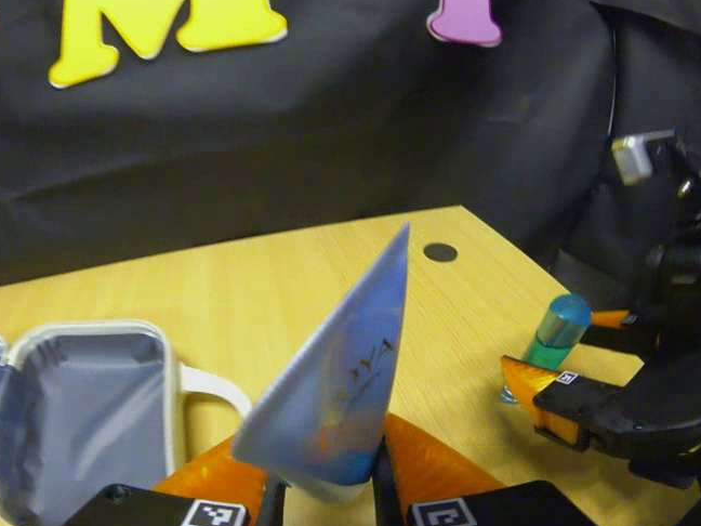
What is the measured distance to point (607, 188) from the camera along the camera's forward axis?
53.4cm

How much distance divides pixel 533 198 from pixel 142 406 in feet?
2.47

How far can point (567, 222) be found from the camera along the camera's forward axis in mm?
686

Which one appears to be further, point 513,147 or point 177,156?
point 513,147

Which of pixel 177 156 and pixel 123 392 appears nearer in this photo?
pixel 123 392

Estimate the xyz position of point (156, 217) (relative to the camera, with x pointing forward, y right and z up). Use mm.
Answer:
(449, -289, 79)

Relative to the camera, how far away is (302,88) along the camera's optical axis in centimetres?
39.7

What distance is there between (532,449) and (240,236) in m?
0.51

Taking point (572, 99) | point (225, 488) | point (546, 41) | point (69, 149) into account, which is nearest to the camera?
point (225, 488)

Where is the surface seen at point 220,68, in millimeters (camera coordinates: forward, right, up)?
(348, -162, 282)

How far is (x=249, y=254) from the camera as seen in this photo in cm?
49.9

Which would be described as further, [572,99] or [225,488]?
[572,99]

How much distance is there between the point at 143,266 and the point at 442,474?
52.7 centimetres

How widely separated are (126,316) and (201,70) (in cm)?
37.6

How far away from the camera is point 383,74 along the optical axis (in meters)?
0.41

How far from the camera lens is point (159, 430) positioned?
250 mm

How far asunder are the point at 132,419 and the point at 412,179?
54.0 centimetres

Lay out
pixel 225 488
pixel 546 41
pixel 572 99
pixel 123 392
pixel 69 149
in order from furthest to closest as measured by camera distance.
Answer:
pixel 572 99, pixel 546 41, pixel 69 149, pixel 123 392, pixel 225 488

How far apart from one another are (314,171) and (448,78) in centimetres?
26.6

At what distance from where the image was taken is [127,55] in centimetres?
29.1

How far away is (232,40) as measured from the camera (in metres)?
0.33

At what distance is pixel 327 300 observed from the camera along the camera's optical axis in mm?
421

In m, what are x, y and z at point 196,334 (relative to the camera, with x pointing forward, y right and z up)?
(0.364, -0.180, -0.095)
